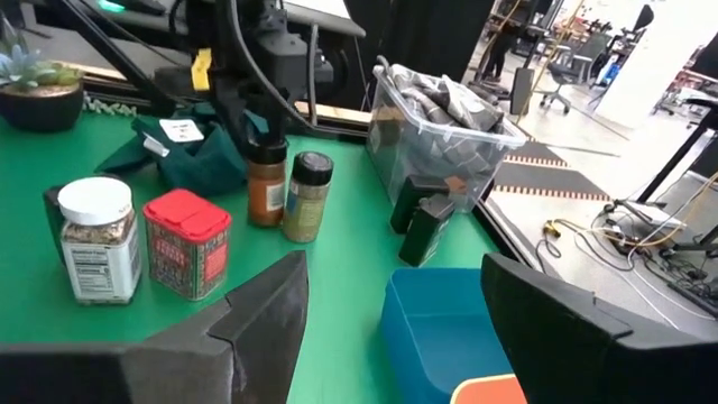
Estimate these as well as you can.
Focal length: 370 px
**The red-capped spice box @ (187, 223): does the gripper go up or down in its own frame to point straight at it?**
Move down.

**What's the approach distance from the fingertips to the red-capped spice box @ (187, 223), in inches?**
That'd be 7.4 in.

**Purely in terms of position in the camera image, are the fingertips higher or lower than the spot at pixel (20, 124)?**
The fingertips are lower in the camera image.

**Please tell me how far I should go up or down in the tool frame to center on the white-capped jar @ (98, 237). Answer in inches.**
Shift 2.5 in down.

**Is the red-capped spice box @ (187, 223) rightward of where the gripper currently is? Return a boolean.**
false

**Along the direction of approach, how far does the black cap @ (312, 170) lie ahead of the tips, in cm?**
About 28.4 cm.

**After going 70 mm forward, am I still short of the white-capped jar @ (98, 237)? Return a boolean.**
true

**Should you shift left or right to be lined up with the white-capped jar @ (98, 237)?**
I'm going with left.

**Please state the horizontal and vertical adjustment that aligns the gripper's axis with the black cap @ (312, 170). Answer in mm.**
It's 68 mm to the left and 48 mm down in the gripper's frame.

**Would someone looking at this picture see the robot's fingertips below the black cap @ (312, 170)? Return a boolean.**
True.

